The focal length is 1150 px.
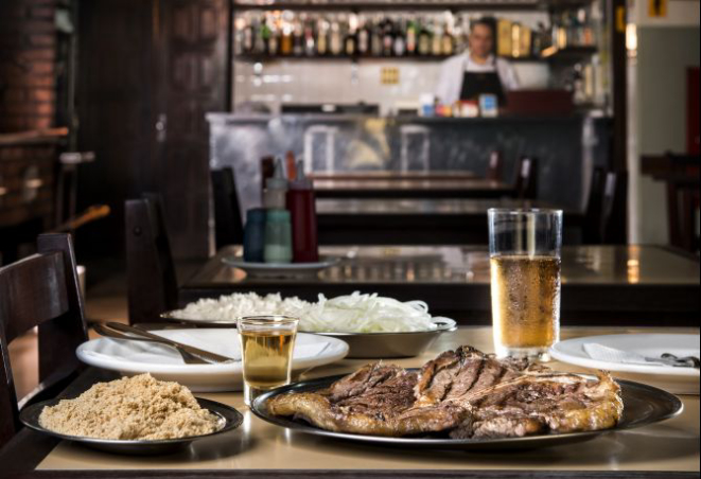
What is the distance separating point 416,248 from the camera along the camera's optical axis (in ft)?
9.37

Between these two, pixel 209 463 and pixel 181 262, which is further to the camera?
pixel 181 262

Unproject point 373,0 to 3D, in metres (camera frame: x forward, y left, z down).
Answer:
(10.44, -0.21, -2.17)

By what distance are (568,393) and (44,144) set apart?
7230 mm

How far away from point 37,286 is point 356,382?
669mm

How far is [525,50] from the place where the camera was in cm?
1054

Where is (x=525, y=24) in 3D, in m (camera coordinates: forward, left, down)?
(10.78, -1.64, -2.01)

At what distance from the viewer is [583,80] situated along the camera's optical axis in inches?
390

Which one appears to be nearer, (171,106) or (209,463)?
(209,463)

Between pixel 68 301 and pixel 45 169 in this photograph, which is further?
pixel 45 169

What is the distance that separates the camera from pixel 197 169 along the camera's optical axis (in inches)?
405

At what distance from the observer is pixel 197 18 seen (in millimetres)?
10203

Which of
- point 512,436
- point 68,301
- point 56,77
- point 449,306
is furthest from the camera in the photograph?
point 56,77

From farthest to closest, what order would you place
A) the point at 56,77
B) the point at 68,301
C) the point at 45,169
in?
the point at 56,77
the point at 45,169
the point at 68,301

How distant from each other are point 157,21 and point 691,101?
4.62m

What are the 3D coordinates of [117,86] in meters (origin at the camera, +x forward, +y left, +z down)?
(10.24, 2.08, -1.36)

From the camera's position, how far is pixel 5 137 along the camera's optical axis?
7121 mm

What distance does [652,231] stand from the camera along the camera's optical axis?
29.1 ft

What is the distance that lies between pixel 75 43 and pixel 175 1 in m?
0.95

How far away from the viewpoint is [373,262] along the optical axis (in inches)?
101

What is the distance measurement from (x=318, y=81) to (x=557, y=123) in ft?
9.00

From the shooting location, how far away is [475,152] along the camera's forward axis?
899cm

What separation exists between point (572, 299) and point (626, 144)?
23.0 feet
